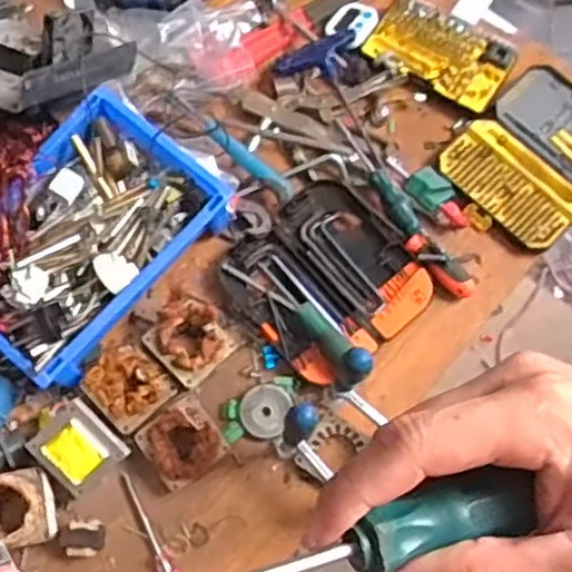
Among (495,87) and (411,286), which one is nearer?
(411,286)

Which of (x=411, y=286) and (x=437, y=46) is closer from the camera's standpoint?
(x=411, y=286)

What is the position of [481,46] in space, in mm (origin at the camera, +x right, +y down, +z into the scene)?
(269, -329, 1037)

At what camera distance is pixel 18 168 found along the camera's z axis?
2.790 ft

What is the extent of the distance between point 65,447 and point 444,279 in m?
0.49

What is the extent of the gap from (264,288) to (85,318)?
21.8 cm

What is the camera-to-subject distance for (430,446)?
205mm

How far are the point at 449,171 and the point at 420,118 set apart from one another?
0.10m

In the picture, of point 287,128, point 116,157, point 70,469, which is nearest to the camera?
point 70,469

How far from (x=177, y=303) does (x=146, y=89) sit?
30.8 cm

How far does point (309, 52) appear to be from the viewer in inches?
40.21

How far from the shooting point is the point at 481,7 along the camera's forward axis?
108.8 cm

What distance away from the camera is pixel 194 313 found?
85.6 cm

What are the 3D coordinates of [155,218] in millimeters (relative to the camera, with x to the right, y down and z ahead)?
(-153, -78, 876)

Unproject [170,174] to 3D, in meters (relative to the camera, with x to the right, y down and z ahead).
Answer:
(-0.138, -0.134, 0.902)

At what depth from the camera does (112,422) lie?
33.04 inches

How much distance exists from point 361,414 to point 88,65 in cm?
59.8

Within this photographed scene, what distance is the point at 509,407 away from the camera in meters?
0.21

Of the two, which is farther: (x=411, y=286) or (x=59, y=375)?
(x=411, y=286)

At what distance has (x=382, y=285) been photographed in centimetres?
92.2

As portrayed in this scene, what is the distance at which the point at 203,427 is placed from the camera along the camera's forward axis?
0.82 meters

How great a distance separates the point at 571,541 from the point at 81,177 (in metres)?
0.77

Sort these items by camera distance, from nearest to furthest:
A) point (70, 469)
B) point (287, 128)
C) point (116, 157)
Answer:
point (70, 469)
point (116, 157)
point (287, 128)
